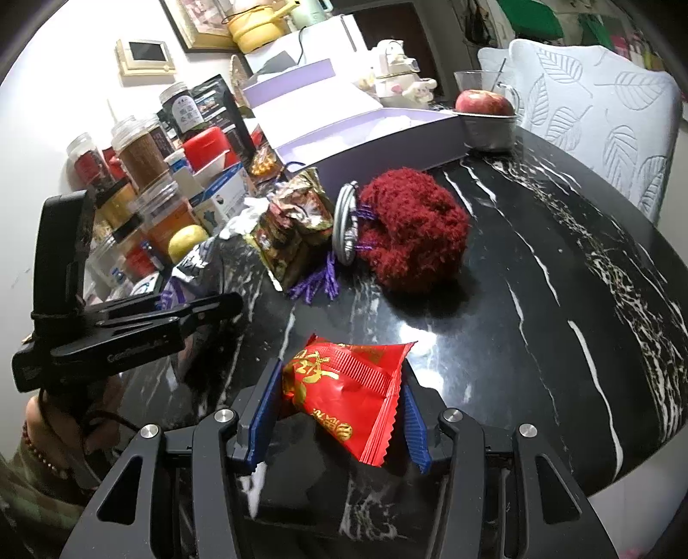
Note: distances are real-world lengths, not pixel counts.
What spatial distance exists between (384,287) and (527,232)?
0.404ft

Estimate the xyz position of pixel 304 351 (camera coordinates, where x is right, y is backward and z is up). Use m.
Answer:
(-0.015, -0.111, -0.025)

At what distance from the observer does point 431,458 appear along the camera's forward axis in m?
0.061

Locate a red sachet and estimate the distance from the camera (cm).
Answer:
(344,387), 9.3 cm

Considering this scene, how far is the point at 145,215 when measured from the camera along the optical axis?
0.291 m

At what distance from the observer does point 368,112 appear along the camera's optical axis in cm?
40.4

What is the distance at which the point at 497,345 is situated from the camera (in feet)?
0.390

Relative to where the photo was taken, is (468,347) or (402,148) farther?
(402,148)

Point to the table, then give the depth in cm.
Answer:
(537,280), 13.3 cm

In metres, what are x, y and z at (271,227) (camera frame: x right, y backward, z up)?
(-0.052, -0.195, 0.051)

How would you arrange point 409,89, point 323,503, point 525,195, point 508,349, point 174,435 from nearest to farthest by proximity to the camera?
1. point 174,435
2. point 323,503
3. point 508,349
4. point 525,195
5. point 409,89

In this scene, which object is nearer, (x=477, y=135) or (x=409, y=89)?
(x=477, y=135)

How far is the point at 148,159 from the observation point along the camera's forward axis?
0.857 ft

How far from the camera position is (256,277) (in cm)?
24.0

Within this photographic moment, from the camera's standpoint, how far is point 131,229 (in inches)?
11.76

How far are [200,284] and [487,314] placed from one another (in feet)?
0.597

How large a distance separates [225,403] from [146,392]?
0.353 feet

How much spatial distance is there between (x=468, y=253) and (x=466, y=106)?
0.217 meters

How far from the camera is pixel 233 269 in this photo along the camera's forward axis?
0.881 ft
